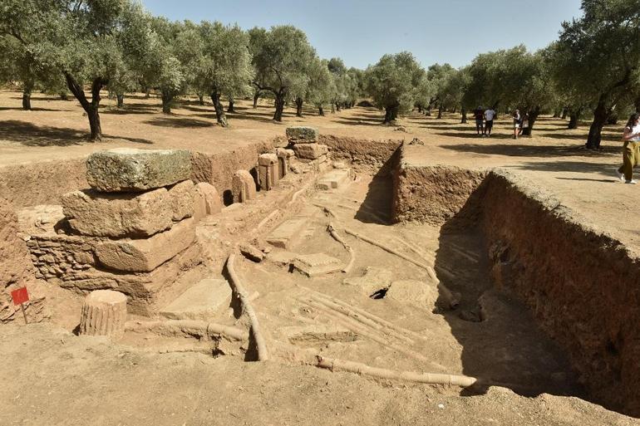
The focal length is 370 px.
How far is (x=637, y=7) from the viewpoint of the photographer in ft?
42.9

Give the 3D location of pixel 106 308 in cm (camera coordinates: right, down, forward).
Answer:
(-275, 123, 472)

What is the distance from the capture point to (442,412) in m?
3.04

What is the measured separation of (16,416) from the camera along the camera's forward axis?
312 centimetres

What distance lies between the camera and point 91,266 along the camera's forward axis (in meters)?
5.62

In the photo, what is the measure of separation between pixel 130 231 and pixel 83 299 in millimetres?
1599

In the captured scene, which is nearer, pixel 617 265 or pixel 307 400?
pixel 307 400

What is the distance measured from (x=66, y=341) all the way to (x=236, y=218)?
4.61m

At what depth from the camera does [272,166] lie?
1216 centimetres

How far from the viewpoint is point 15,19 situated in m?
10.9

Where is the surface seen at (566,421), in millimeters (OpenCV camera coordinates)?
(1873, 1586, 2783)

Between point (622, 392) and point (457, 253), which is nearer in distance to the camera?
point (622, 392)

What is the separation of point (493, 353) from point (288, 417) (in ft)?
10.0

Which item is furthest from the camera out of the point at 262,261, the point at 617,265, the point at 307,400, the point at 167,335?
the point at 262,261

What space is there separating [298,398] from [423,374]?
165 centimetres

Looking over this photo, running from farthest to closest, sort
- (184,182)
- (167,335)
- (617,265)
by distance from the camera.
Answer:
(184,182) > (167,335) > (617,265)

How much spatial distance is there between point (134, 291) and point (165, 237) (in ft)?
2.96

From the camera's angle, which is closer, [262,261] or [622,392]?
[622,392]

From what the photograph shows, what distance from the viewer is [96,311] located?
470cm

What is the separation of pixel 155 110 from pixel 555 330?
2861cm

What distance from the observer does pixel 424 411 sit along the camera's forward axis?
3.10 metres

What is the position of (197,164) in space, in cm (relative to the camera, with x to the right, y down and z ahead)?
(-383, -151, 1144)

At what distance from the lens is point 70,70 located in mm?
11484
